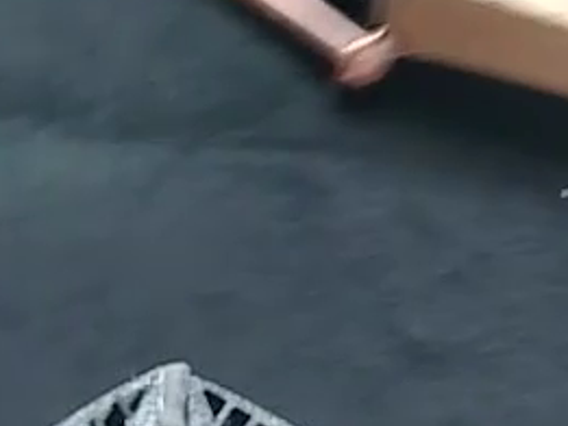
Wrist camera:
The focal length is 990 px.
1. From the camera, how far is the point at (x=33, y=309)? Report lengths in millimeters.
255 millimeters
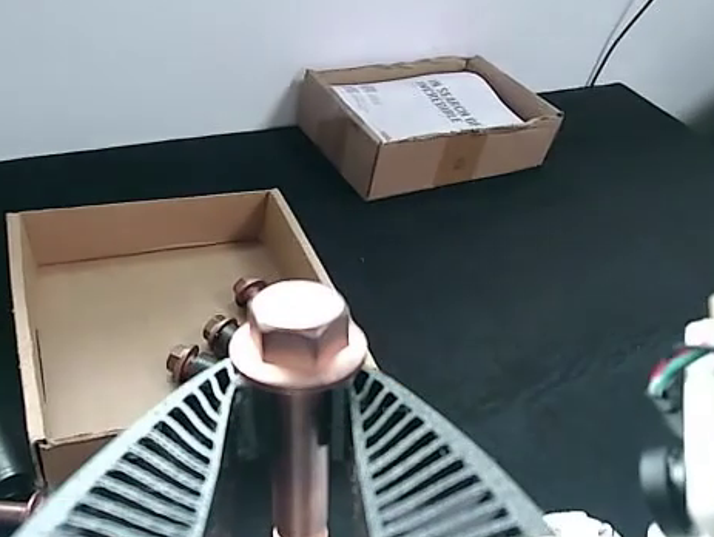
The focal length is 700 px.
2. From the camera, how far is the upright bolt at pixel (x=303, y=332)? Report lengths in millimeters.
107 millimeters
